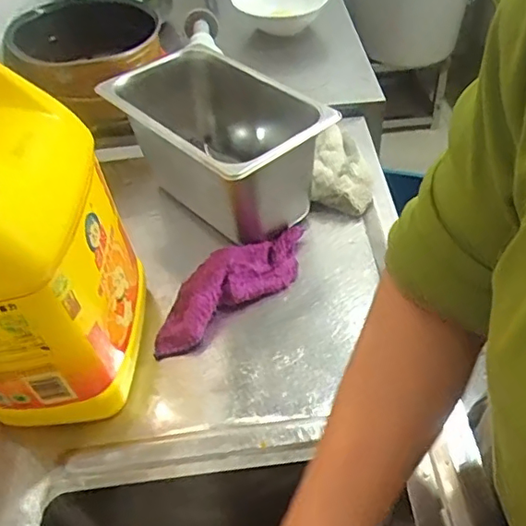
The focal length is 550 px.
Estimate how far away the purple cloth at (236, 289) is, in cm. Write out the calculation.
Opposite edges: (158, 331), (303, 234)
True size ~ 19.2 cm
Size in the image = sqrt((303 - 158)**2 + (331 - 234)**2) = 174 px
Depth = focal length * true size / size in the image = 550 * 19.2 / 174 = 60.7 cm
